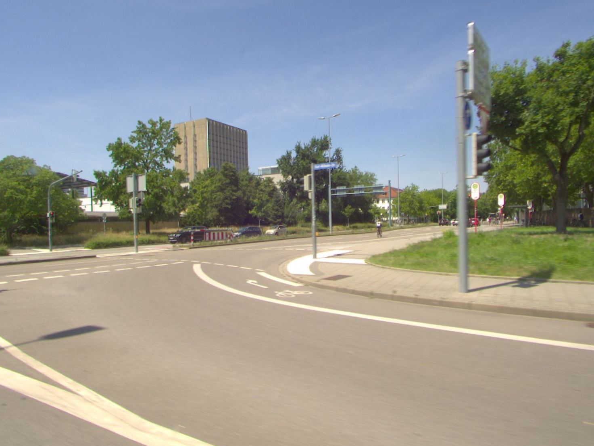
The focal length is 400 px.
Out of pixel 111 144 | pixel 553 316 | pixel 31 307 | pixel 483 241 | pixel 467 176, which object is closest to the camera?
pixel 553 316

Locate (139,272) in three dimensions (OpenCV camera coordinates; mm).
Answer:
(-4974, 1502, 12240)

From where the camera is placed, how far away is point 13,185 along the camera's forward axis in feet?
106

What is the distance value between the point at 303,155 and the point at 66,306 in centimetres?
7399

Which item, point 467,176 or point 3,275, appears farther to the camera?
point 3,275

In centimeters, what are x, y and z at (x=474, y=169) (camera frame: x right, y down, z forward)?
(355, -102, 816)

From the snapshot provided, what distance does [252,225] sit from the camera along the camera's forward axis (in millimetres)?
76759

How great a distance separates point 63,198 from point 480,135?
41.7 metres

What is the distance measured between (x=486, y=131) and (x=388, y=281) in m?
3.99

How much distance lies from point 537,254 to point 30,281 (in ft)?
47.2

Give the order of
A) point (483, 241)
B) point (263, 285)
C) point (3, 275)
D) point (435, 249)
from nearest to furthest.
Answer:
point (263, 285) < point (3, 275) < point (435, 249) < point (483, 241)

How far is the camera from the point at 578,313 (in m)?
6.68

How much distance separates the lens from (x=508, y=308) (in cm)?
718

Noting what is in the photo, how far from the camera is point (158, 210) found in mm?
47076

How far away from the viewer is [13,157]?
3604cm

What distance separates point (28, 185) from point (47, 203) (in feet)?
7.19

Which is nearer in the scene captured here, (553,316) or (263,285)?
(553,316)

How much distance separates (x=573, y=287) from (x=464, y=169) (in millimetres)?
3413

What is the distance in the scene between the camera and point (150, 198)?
150 feet

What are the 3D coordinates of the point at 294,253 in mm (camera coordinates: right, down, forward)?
(-136, 1297, 17543)

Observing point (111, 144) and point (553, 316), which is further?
point (111, 144)

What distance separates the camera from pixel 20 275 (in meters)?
11.6

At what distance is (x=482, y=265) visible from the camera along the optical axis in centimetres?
1174
